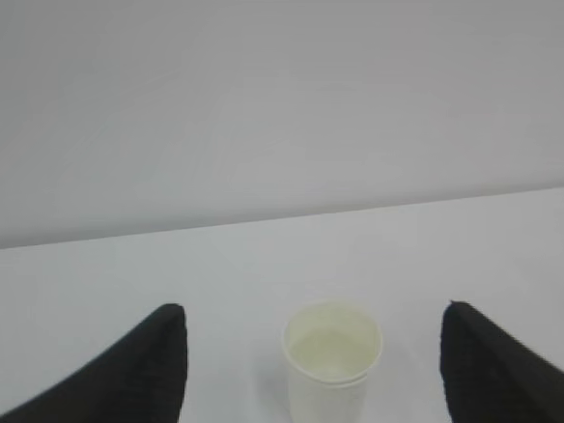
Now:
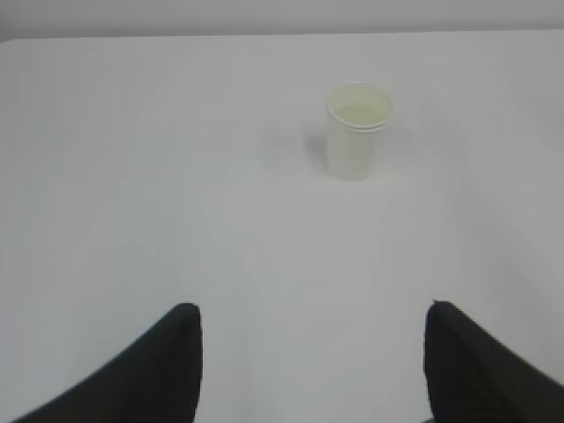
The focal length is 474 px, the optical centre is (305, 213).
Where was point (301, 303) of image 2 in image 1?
out of view
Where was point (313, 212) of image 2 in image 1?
out of view
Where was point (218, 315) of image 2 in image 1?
out of view
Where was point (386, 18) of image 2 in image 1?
[347, 195]
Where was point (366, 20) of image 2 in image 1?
[325, 199]
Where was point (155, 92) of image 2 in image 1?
[50, 322]
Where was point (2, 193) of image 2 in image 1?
out of view
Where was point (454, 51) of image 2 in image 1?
[431, 227]
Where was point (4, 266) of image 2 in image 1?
out of view
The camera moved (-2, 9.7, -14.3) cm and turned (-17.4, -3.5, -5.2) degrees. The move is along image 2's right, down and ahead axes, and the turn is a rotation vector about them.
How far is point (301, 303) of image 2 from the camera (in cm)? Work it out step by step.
Same point in image 1: out of view, so can't triangulate
Depth by eye: about 42.9 cm
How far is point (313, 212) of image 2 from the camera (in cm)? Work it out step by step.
Same point in image 1: out of view, so can't triangulate
Depth by eye: about 50.2 cm
